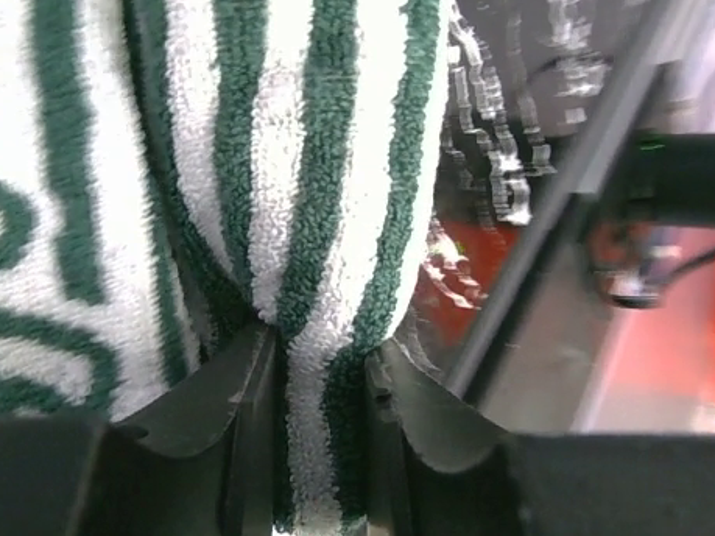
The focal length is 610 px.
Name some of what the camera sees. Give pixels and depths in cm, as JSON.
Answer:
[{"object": "striped towel", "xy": [296, 106], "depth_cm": 10.8}]

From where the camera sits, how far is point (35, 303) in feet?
0.353

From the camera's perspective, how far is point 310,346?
0.118 metres

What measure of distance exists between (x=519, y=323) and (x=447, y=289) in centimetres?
7.6

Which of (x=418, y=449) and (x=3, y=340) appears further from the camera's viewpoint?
(x=3, y=340)

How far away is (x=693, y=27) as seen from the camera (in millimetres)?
502

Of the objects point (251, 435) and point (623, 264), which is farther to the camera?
point (623, 264)

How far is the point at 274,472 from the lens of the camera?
0.390ft

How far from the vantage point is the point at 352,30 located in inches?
4.29

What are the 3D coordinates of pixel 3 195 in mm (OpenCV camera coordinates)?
(-61, -12, 101)

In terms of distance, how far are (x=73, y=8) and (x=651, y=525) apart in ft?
0.373

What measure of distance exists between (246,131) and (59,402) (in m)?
0.063

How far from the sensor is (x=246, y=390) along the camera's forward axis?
9.3cm

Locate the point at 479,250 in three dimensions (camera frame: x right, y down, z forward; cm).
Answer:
(5.5, -0.8, 27.9)

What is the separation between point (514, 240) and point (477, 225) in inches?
1.57

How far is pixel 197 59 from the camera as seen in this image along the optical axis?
0.106 meters

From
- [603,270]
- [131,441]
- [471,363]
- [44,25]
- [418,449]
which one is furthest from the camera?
[603,270]

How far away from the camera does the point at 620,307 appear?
43.6cm
